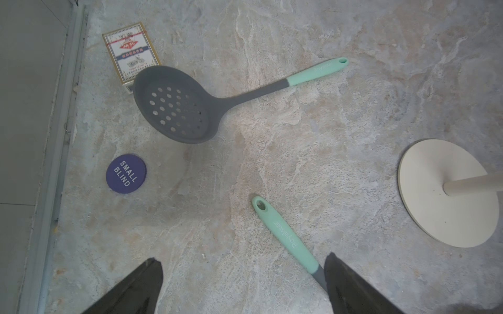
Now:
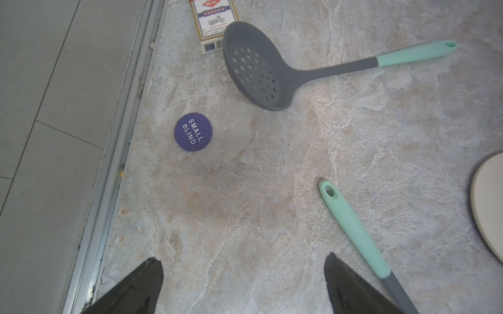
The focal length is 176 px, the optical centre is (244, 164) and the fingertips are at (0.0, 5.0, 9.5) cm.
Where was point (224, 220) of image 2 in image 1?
[168, 255]
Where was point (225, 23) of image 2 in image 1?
[145, 63]
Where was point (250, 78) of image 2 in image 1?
[172, 116]
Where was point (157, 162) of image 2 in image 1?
[91, 212]
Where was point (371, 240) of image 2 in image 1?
[301, 241]
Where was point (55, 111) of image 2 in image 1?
out of view
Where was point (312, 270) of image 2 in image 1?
[256, 281]
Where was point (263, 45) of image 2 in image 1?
[183, 81]
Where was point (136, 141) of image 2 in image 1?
[66, 194]
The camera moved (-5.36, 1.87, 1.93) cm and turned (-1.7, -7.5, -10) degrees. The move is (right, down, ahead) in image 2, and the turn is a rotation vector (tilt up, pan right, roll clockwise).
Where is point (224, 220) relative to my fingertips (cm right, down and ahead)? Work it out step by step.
Match in image 1: (168, 255)
Lens distortion: small
Corrected for the turn = (168, 255) rotated by (1.7, 7.5, 10) degrees = (182, 233)
Parallax in x = 182 − 224 = -42 px
Pixels from centre = 182 − 244 = -62 px
Depth = (focal length × move right − pixels from centre × move ahead) / parallax = (176 × (-5.36) − (-62) × 1.93) / (-42) = (-943.36 − (-119.66)) / (-42) = -823.7 / (-42) = 19.6 cm
Right of the camera ≈ -2.2 cm
Down from the camera ≈ 5.9 cm
Offset = (right, down, depth) − fingertips = (-2.2, 5.9, 19.6) − (0.0, 5.0, 9.5) = (-2.2, 0.9, 10.1) cm
Between the fingers? no
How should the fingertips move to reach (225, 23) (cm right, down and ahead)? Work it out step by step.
Match in image 1: (145, 63)
Lens distortion: small
Corrected for the turn = (145, 63) rotated by (1.7, 7.5, 10) degrees = (190, 49)
Parallax in x = 190 − 225 = -35 px
Pixels from centre = 190 − 244 = -54 px
Depth = (focal length × move right − pixels from centre × move ahead) / parallax = (176 × (-5.36) − (-54) × 1.93) / (-35) = (-943.36 − (-104.22)) / (-35) = -839.14 / (-35) = 24.0 cm
Right of the camera ≈ -2.6 cm
Down from the camera ≈ -18.1 cm
Offset = (right, down, depth) − fingertips = (-2.6, -18.1, 24.0) − (0.0, 5.0, 9.5) = (-2.6, -23.1, 14.5) cm
Between the fingers? no
